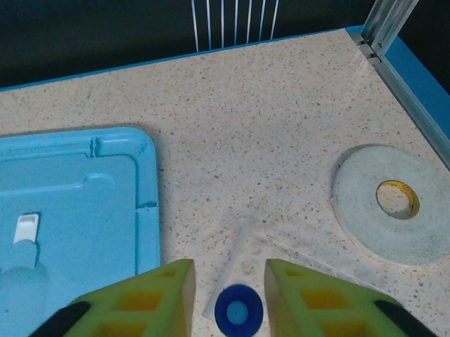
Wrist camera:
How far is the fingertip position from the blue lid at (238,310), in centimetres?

The blue lid at (238,310) is 1.2 centimetres away.

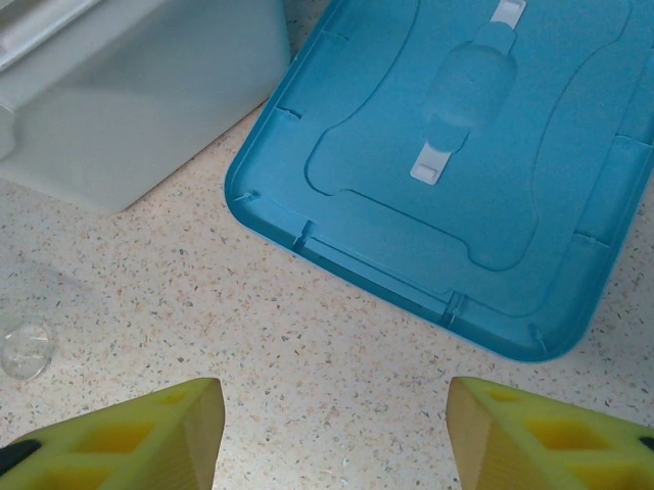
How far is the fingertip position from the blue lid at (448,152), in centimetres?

The blue lid at (448,152) is 22.0 centimetres away.

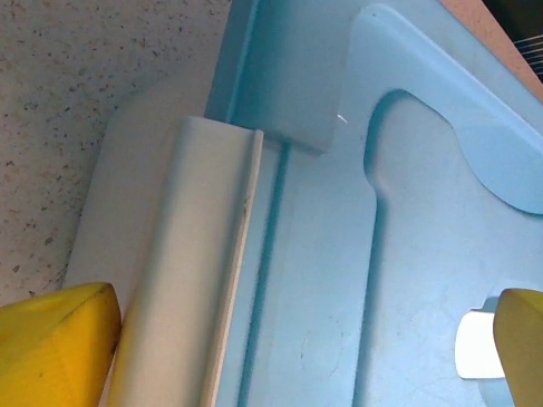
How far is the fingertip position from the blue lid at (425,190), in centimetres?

The blue lid at (425,190) is 6.9 centimetres away.

